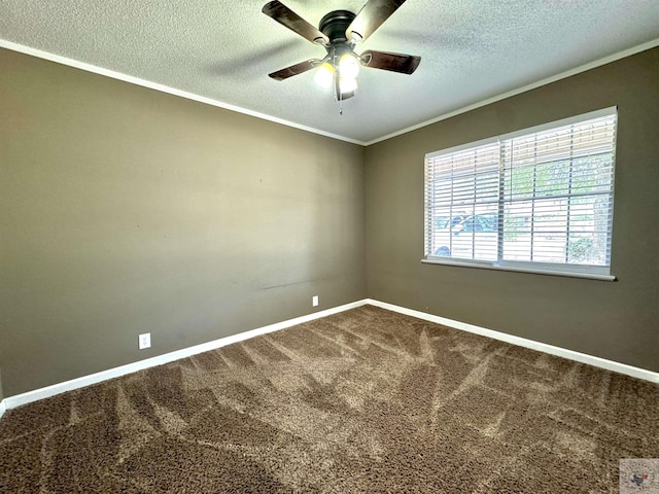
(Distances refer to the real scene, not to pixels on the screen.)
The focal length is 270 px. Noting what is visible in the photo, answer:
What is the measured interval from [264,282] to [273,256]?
1.05 feet

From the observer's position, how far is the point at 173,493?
123 cm

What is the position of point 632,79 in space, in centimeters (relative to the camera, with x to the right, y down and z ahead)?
(231, -127, 203)

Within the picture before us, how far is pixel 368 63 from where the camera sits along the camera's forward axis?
1.69 meters

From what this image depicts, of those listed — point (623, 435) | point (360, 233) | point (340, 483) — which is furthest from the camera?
point (360, 233)

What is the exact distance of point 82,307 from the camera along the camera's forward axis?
6.86 feet

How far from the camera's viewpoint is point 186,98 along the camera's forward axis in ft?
8.30

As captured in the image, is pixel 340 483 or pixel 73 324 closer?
pixel 340 483

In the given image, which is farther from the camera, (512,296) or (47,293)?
(512,296)

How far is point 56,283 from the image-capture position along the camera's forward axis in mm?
1990

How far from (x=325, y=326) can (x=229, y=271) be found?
1.34 metres

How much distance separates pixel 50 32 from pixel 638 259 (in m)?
4.43

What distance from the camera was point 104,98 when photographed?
7.01 feet

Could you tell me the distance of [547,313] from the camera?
8.21 ft

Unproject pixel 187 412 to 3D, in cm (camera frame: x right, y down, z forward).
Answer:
(-95, 111, 179)

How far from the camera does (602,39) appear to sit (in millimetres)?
1878

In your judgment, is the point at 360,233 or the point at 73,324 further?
the point at 360,233

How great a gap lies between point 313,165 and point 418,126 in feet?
4.68

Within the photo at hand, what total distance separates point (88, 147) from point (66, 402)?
1899 mm

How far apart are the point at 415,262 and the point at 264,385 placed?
2.37 meters

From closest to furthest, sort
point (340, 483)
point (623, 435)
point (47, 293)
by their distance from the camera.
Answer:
1. point (340, 483)
2. point (623, 435)
3. point (47, 293)

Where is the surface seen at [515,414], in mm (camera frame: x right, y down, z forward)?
(1202, 1082, 1722)

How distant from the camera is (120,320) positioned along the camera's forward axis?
2244 millimetres
